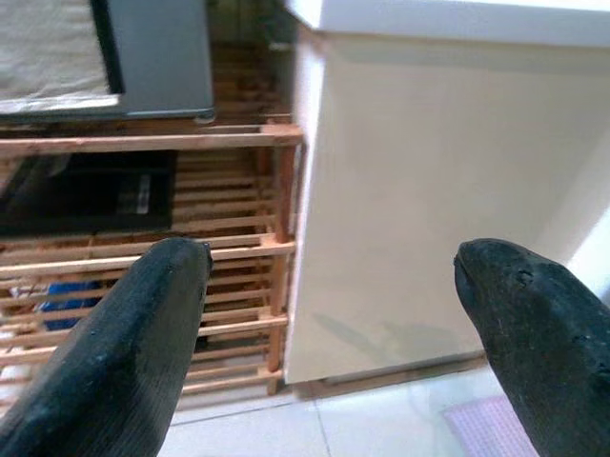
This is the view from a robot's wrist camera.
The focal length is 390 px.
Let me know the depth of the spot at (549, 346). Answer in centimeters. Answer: roughly 6.7 centimeters
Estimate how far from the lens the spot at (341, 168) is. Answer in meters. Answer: roughly 0.469 meters
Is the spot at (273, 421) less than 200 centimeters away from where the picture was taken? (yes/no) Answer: yes
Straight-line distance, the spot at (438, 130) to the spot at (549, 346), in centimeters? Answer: roughly 43.3 centimeters
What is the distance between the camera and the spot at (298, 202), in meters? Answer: roughly 0.515 meters
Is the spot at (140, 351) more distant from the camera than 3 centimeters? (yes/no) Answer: yes
